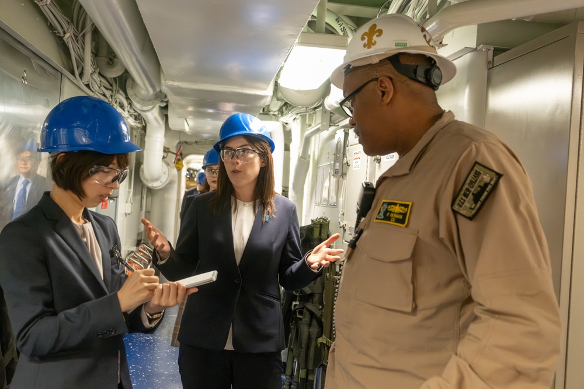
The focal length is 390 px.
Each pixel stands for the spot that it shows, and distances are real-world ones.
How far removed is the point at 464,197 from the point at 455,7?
1149 mm

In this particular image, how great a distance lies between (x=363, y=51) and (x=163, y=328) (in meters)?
4.88

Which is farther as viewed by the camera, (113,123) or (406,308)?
(113,123)

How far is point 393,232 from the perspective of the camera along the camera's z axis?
1021 mm

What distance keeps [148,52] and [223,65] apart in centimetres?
76

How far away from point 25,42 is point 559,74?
2781 millimetres

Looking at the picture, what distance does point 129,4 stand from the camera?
2320mm

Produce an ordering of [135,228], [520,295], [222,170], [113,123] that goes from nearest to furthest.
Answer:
[520,295], [113,123], [222,170], [135,228]

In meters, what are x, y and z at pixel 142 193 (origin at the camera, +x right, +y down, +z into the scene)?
(-2.66, -0.01, 7.01)

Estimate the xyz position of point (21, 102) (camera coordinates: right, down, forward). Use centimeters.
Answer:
(-161, -55, 234)

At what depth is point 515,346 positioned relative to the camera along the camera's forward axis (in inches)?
30.3

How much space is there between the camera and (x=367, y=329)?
1.06 metres

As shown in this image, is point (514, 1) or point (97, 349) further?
point (514, 1)

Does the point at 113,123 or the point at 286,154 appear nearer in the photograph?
the point at 113,123

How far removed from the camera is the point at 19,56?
2293 millimetres

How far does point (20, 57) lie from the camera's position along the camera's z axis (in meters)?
2.31

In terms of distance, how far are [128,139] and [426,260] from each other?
3.69ft

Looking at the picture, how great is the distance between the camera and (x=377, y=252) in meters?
1.07

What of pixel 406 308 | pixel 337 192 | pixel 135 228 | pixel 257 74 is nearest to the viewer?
pixel 406 308

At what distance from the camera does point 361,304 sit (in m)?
1.09

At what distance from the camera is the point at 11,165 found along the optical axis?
2223 mm

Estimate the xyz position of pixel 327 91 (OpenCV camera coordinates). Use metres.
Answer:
(0.36, -1.04, 3.96)

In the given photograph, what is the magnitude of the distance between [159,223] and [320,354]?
510 cm
